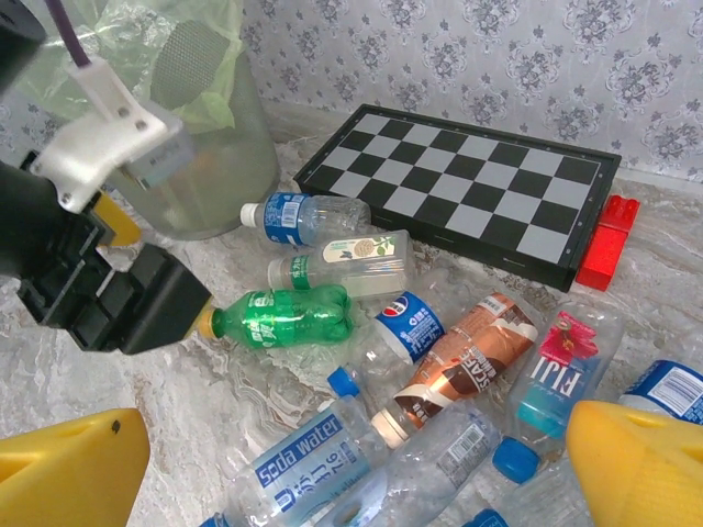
Answer true or false: the green bottle seen at (267, 318) is to the left of the red block seen at (601, 258). -> true
Sweeping left in the camera image, does the gripper travel away from or toward the green bottle seen at (267, 318)? -> toward
Splitting the photo into two halves along a vertical line through the gripper, is the red block seen at (601, 258) found in the left or right part? -> right
Is the strip of image to the left of the checkerboard seen at (511, 202) narrower than the strip to its right? -> no
